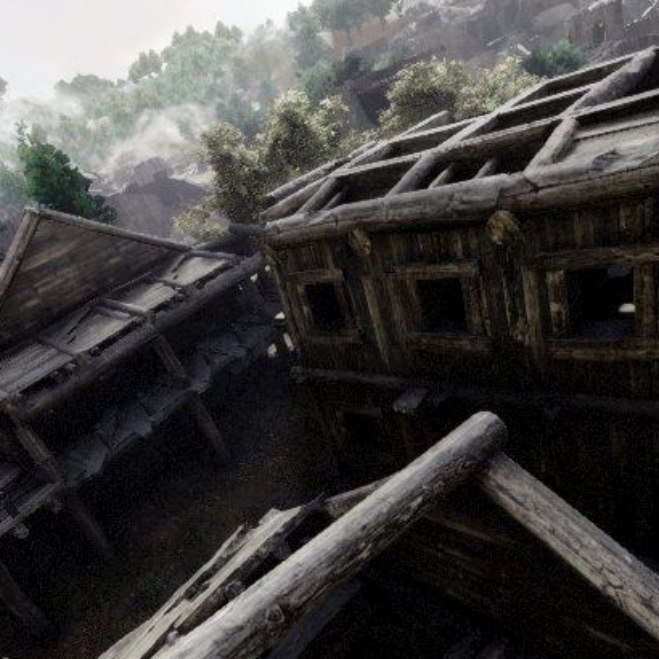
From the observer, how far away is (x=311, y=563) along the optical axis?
12.6ft

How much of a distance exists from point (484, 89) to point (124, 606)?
24562 millimetres

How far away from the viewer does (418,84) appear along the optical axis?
26450 mm

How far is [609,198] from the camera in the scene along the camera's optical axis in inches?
228

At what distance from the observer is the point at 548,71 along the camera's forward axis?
109ft

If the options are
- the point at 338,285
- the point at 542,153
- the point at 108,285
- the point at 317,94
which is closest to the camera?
the point at 542,153

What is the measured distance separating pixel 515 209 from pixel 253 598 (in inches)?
206

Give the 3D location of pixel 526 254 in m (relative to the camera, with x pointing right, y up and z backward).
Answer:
(2.42, 0.88, -6.70)

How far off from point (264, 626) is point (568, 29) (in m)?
97.8

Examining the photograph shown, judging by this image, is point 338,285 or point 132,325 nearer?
point 338,285

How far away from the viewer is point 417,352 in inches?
336

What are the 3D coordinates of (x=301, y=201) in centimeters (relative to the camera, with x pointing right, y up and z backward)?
(-65, 272, -1170)

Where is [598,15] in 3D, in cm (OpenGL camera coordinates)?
(3650, 4219, -7891)

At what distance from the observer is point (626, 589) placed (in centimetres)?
446

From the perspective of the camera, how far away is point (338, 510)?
7.07 meters

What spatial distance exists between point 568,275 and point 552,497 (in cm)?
280

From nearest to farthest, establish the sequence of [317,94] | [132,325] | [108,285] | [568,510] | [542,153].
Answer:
[568,510]
[542,153]
[132,325]
[108,285]
[317,94]

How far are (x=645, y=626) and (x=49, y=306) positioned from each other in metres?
16.2

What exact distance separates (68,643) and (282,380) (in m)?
11.3

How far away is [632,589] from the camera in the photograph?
4452 millimetres

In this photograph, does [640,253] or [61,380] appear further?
[61,380]

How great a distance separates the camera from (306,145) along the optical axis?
71.5 feet

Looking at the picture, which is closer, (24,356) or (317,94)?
(24,356)
